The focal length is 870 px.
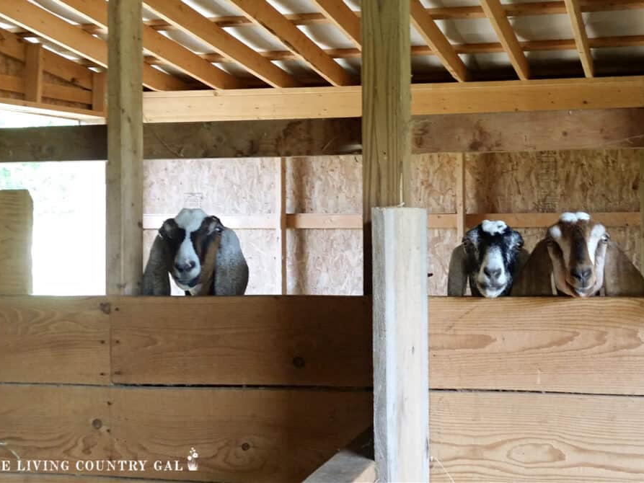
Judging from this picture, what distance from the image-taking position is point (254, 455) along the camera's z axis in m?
2.49

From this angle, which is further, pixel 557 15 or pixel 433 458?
pixel 557 15

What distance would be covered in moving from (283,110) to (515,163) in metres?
2.89

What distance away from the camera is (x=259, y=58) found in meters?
9.09

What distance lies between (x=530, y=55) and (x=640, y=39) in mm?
1306

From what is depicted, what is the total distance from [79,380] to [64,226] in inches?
487

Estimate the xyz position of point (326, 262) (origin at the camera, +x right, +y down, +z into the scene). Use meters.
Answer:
(0.06, 0.26, 11.11)

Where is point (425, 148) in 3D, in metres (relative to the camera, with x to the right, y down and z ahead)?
(0.33, -0.30, 2.75)

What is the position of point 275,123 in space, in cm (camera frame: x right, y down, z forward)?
(-15, -37, 272)

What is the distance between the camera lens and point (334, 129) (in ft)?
8.64

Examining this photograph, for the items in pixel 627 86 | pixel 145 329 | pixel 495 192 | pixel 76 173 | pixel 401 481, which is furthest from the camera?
pixel 76 173

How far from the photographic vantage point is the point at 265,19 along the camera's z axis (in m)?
7.30

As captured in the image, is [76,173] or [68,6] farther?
[76,173]

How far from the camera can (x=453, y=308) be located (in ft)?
7.75

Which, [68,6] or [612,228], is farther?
[612,228]

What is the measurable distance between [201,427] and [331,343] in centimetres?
45

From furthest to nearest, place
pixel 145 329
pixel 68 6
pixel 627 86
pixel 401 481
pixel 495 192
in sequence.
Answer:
pixel 495 192, pixel 627 86, pixel 68 6, pixel 145 329, pixel 401 481

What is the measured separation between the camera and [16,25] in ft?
28.8

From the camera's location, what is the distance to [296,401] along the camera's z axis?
2.46 metres

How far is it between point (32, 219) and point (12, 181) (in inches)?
501

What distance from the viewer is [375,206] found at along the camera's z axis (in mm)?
2296

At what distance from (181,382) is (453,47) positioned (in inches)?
272

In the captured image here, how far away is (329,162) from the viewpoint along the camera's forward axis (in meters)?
11.0
